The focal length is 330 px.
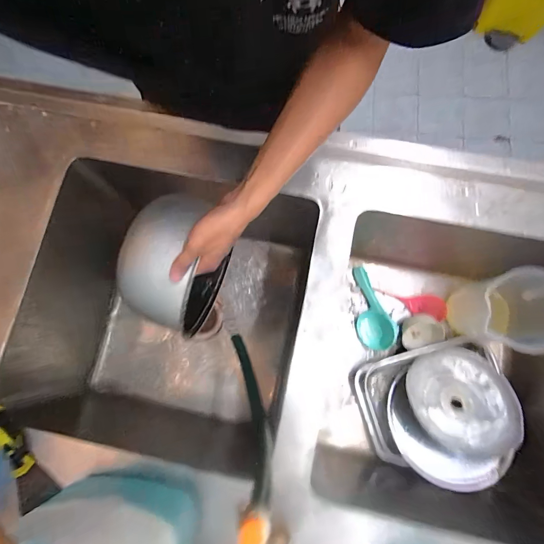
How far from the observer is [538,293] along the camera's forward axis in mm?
661

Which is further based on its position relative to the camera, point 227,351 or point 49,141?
point 227,351

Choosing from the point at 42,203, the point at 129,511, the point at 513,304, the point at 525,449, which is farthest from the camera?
the point at 513,304

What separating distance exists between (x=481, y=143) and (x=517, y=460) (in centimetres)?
124.8

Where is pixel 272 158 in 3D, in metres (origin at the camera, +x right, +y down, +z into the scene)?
(0.001, -0.136, 0.400)

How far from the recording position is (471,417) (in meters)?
0.693

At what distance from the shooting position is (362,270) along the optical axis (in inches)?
32.15

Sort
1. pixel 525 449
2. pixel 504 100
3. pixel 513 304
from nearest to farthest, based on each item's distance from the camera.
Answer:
pixel 525 449 < pixel 513 304 < pixel 504 100

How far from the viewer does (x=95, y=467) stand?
0.480 metres

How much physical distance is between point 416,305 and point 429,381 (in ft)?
0.582

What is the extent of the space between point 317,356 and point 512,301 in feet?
1.453

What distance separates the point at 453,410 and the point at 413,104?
4.520ft

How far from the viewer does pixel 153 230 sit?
1.841 feet

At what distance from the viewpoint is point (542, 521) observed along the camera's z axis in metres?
0.568

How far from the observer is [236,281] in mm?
839

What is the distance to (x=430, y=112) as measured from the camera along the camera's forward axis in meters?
1.506

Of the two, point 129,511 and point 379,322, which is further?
point 379,322

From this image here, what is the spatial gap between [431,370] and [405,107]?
1.299 m

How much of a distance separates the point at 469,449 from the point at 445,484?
88 millimetres

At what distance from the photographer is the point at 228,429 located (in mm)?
754

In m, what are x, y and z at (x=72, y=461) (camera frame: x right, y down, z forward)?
(-0.299, 0.284, 0.483)

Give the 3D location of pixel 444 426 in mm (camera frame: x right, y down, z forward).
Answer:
(354, 318, 679)

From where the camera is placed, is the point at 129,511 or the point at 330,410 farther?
the point at 330,410
